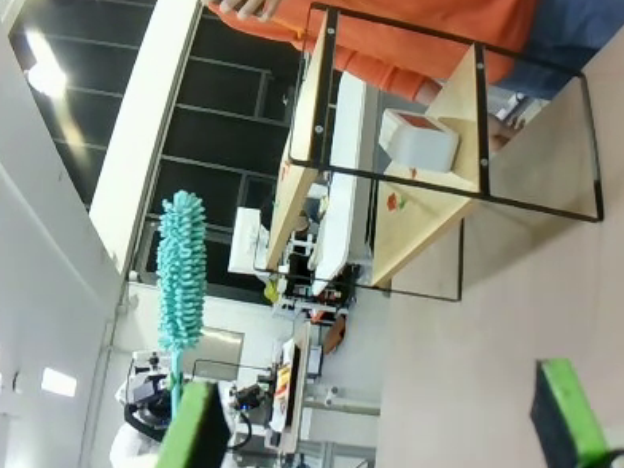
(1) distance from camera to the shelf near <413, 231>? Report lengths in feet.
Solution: 2.5
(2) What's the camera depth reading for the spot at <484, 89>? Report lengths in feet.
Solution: 2.0
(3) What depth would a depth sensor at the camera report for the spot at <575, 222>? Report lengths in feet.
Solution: 2.2
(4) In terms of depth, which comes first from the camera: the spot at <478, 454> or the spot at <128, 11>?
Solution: spot at <478, 454>
